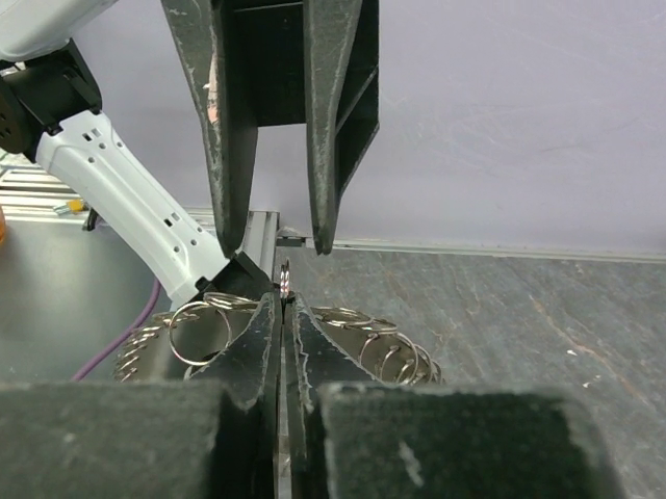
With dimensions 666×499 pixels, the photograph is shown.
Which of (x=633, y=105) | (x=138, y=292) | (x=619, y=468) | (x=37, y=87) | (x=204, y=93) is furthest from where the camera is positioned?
(x=633, y=105)

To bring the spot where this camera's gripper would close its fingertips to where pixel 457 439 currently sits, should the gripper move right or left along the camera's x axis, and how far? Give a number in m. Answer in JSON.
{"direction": "right", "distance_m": 0.025}

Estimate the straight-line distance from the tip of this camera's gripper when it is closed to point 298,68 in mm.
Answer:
94

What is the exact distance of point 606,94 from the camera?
0.65 meters

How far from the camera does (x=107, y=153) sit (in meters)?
0.39

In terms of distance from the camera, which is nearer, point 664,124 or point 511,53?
point 511,53

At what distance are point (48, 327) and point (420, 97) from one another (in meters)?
0.58

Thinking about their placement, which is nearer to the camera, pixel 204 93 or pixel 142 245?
pixel 204 93

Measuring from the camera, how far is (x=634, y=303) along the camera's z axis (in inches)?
26.43

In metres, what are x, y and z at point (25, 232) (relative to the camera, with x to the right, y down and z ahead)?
(-0.477, -0.027, 0.651)

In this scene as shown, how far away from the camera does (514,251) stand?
0.74 m

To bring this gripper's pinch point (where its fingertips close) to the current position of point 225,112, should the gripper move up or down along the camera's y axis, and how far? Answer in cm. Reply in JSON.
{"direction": "up", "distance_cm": 5.9}

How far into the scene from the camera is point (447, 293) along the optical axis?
0.65 meters

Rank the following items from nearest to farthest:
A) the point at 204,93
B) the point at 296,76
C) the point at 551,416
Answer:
the point at 551,416, the point at 204,93, the point at 296,76

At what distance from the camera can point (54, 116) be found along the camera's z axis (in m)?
0.36

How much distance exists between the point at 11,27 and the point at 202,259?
23.1 centimetres

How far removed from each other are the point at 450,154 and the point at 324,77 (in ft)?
1.97

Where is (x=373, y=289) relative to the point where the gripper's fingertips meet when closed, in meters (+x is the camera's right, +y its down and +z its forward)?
(0.071, 0.039, 0.491)

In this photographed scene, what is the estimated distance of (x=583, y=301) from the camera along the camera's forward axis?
663mm

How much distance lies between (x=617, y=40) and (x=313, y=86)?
635mm

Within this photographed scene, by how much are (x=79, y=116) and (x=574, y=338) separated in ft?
2.06

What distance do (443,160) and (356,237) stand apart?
0.636 ft

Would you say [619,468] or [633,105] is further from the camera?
[633,105]

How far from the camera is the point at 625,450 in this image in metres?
0.49

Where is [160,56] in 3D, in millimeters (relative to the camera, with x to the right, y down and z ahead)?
(-231, -260, 583)

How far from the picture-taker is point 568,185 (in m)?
0.75

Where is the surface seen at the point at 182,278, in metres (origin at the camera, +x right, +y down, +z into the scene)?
(-0.137, 0.026, 0.396)
